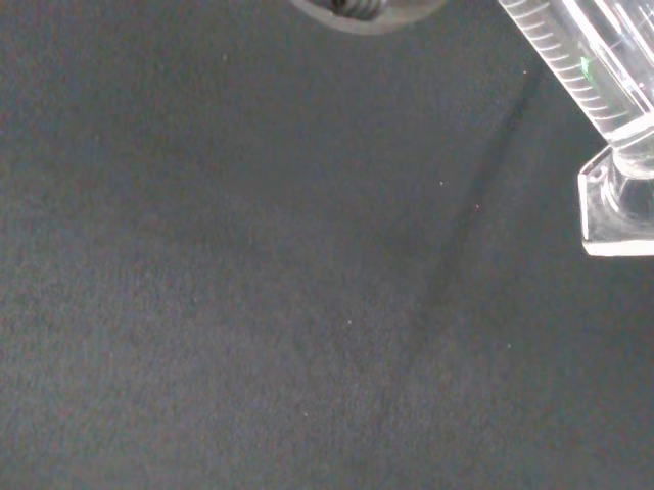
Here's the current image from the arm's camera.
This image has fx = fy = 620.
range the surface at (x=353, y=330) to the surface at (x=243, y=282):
5.0cm
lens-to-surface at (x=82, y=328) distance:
24.7cm
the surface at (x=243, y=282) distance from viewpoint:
25.5cm
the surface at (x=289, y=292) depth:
25.8cm
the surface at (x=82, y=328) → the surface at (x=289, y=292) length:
8.2cm
